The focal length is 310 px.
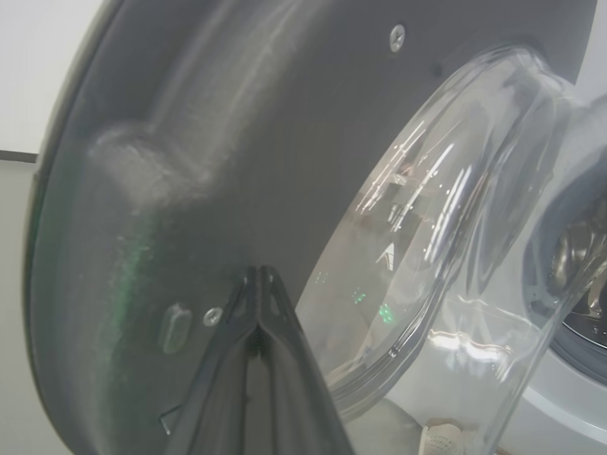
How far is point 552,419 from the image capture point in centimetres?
44.9

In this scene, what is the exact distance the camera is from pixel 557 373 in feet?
1.444

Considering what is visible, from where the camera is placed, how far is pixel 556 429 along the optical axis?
0.448 metres

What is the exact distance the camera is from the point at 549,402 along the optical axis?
1.472 ft

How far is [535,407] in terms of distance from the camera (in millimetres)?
457

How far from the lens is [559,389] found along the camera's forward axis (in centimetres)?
44.3

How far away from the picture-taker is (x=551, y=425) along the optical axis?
0.452 metres

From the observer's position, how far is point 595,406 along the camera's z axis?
0.426 m

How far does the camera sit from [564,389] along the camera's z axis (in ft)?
1.443
